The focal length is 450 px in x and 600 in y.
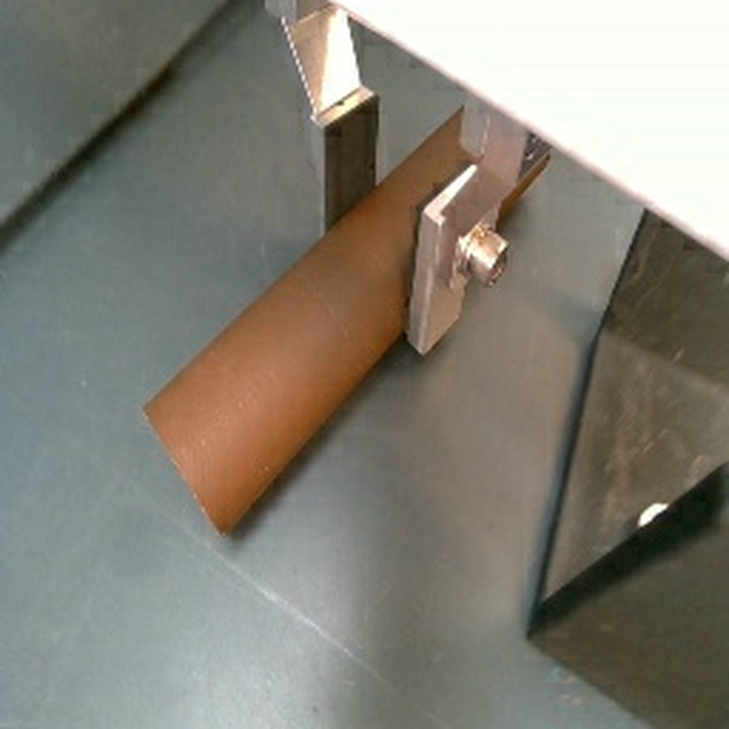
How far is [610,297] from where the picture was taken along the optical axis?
143 mm

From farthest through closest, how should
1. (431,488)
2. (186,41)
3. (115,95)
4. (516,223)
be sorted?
1. (186,41)
2. (115,95)
3. (516,223)
4. (431,488)

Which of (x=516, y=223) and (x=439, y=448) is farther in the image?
(x=516, y=223)

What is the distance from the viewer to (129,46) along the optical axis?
0.198 metres

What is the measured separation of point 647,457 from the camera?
12.5cm

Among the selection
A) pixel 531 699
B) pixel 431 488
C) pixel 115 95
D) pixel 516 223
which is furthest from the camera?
pixel 115 95

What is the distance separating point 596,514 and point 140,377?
142 mm

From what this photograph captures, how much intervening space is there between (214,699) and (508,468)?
0.092m

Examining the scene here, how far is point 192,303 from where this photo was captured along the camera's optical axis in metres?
0.160

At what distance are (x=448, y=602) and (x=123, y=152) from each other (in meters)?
0.189

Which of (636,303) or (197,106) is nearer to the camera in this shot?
(636,303)

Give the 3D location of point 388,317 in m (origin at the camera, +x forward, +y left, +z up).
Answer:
(0.146, -0.011, 0.012)

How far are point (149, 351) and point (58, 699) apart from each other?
3.08 inches

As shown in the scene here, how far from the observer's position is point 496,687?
109 millimetres

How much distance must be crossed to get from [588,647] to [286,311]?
0.329 ft

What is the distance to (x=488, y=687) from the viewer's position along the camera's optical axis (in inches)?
4.30

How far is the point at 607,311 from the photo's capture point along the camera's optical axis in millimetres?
142

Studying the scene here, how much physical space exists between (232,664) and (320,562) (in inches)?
1.14

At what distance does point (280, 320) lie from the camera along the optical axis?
13.4 cm

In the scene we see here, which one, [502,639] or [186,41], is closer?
[502,639]

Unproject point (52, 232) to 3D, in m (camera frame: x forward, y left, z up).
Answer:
(0.176, 0.121, 0.041)

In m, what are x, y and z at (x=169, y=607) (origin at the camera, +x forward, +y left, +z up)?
(0.118, 0.050, -0.048)

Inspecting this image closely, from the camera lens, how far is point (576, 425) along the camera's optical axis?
13.3cm
